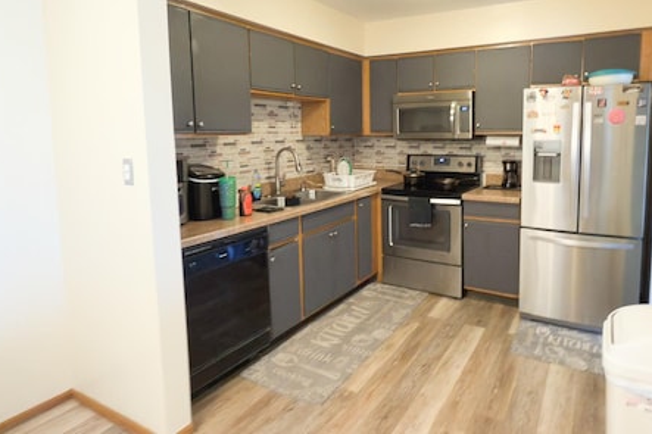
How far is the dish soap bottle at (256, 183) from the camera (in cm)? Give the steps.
Endpoints: (255, 169), (256, 200)
Actual size ≈ 24.1 cm
Size in the image = sqrt((256 - 255)^2 + (200 - 169)^2) = 31 px
Focal length ≈ 410 px
Depth = focal length * actual size / size in the image = 410 * 24.1 / 31 = 318.7 cm
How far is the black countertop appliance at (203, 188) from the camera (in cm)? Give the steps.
Endpoints: (206, 164), (204, 220)
Actual size ≈ 32.4 cm
Size in the image = sqrt((206 - 204)^2 + (220 - 164)^2) = 56 px
Depth = focal length * actual size / size in the image = 410 * 32.4 / 56 = 237.2 cm
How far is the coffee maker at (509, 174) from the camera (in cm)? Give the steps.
Endpoints: (511, 159), (510, 189)
Actual size ≈ 26.0 cm
Size in the image = sqrt((511 - 510)^2 + (189 - 159)^2) = 30 px
Depth = focal length * actual size / size in the image = 410 * 26.0 / 30 = 355.3 cm
